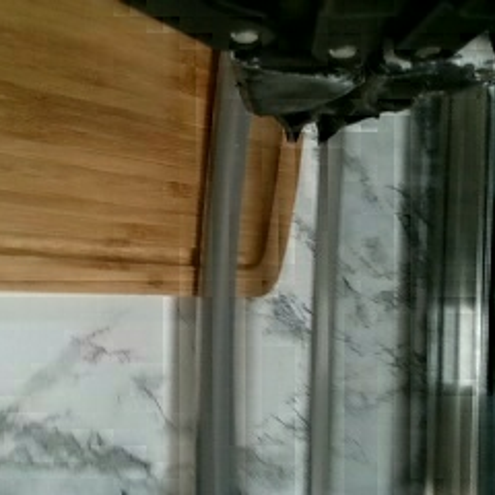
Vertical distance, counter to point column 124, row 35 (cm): 2
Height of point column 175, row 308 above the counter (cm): 0
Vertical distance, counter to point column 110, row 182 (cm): 2
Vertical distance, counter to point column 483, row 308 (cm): 5
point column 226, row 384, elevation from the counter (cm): 3
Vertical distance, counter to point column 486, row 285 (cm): 5
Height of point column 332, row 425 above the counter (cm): 0
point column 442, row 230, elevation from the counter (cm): 3
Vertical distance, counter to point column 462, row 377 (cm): 4
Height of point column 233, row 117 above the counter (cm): 3
